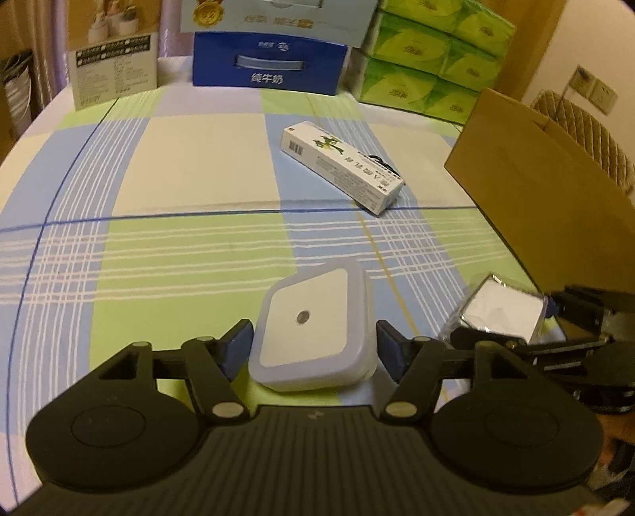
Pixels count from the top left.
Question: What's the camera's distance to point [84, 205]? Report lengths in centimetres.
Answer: Roughly 19.6 cm.

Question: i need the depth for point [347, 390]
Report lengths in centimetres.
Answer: Roughly 15.6 cm.

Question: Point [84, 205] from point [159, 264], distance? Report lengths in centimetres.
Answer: Roughly 10.4 cm.

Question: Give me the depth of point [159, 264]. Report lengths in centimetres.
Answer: Roughly 18.5 cm.

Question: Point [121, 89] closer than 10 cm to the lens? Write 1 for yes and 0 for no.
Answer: 0

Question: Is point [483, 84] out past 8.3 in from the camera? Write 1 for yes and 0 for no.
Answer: 1

